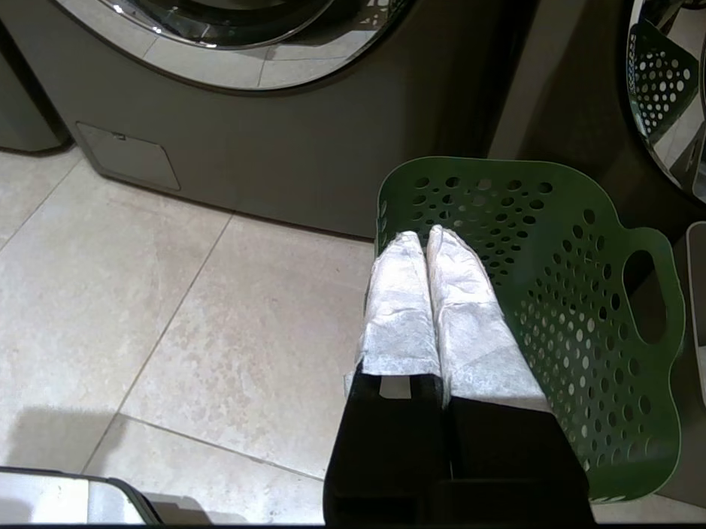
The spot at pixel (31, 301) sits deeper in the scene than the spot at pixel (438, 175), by 23.7 centimetres.
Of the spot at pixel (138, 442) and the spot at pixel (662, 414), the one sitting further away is the spot at pixel (138, 442).
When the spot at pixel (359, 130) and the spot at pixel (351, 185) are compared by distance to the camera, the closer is the spot at pixel (359, 130).
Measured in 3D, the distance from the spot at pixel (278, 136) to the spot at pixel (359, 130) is 12.8 centimetres.
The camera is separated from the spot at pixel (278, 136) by 73.3 centimetres.
